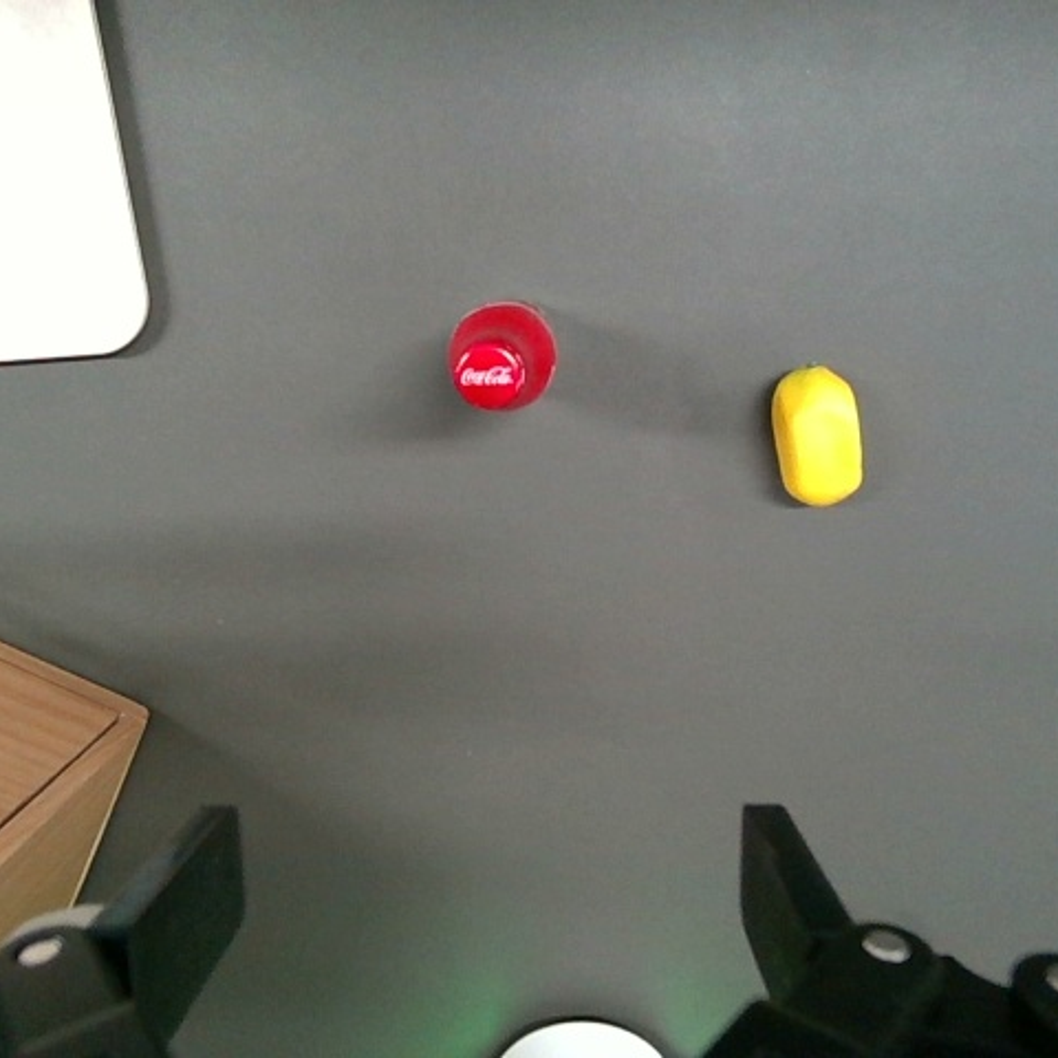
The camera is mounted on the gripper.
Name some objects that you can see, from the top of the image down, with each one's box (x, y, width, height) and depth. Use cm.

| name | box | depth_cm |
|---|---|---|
| red coca-cola bottle | [447, 302, 108, 108] | 37.5 |
| yellow oblong object | [771, 366, 91, 141] | 46.9 |

